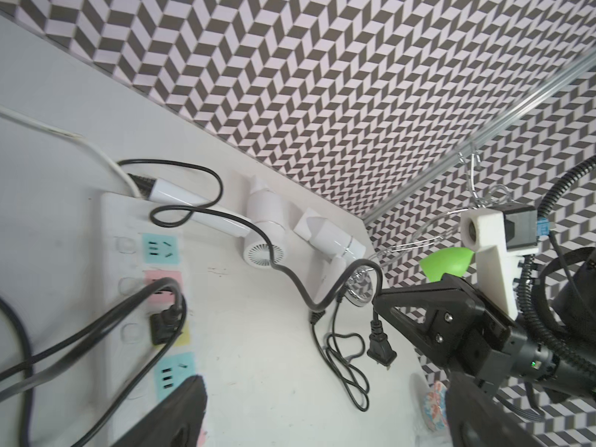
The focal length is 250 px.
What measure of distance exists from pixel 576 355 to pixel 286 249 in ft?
1.386

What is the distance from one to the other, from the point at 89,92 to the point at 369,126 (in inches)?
22.36

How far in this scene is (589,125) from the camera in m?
0.613

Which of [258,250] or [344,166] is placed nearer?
[258,250]

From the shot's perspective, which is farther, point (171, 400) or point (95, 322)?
point (95, 322)

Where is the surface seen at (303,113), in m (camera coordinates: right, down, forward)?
(0.016, -0.232, 0.583)

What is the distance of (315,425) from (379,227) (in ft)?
2.460

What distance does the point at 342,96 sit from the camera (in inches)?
22.78

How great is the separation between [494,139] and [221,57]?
0.814 metres

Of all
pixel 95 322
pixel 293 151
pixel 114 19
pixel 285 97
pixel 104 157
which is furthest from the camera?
pixel 293 151

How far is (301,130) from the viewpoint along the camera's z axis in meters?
0.613

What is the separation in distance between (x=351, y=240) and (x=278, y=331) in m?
0.263

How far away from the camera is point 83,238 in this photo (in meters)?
0.274

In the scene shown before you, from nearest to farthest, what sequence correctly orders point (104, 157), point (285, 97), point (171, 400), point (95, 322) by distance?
point (171, 400) → point (95, 322) → point (104, 157) → point (285, 97)

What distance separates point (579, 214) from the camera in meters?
0.584

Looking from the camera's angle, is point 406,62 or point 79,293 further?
point 406,62

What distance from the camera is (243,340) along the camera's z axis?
339 millimetres

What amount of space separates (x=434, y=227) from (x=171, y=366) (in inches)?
33.35

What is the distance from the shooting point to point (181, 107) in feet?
1.627

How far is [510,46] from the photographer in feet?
1.941

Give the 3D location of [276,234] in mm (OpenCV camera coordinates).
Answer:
(-31, 19, 400)

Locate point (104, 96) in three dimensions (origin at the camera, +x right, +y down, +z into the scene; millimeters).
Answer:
(-284, -174, 400)

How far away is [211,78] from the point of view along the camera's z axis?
47.4 centimetres
